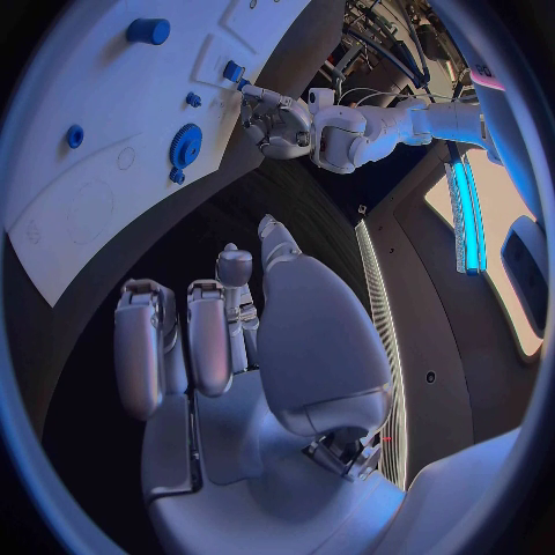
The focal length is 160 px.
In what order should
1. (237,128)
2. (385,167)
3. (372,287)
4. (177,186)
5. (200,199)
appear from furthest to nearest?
(385,167) → (372,287) → (200,199) → (237,128) → (177,186)

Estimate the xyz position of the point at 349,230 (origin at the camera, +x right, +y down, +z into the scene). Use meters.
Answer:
(1.387, -0.681, 2.590)

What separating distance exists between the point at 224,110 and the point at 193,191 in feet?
0.561

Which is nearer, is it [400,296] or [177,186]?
[177,186]

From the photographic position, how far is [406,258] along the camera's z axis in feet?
5.220

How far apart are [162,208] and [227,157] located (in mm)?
220

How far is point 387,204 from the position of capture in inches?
93.52

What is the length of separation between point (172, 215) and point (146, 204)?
119 millimetres

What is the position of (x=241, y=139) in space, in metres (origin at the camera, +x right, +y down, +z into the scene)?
(-0.088, -0.305, 0.362)

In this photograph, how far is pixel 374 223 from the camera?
8.175ft

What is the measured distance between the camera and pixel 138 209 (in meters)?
0.172

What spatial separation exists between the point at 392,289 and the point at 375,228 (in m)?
1.223

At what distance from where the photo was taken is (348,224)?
2696 millimetres

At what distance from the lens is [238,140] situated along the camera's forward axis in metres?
0.355

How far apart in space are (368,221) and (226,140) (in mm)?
3147

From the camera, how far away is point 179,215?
1.075ft

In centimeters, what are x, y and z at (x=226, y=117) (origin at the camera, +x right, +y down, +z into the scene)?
(-8.9, -24.2, 22.8)

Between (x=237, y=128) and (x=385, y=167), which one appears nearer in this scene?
(x=237, y=128)

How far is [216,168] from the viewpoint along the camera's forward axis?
34.0 centimetres

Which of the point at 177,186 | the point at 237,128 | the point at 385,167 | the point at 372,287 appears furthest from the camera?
the point at 385,167

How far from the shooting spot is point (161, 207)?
0.788ft

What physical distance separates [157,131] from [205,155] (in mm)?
144

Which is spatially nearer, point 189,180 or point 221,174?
point 189,180
